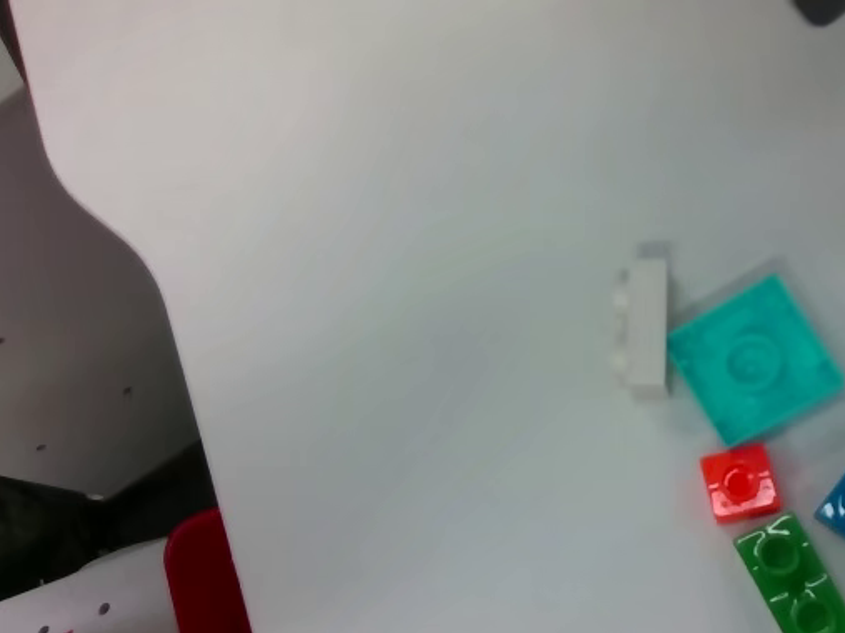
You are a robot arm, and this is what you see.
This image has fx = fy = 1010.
Q: Panning which way, right or left, would be sensible if you want the white block at (639,358) centred in the shot?
A: Right
Q: For the white block at (639,358) to come early in a sideways sweep across the picture, which side should the sweep start on, left or right?
A: Right
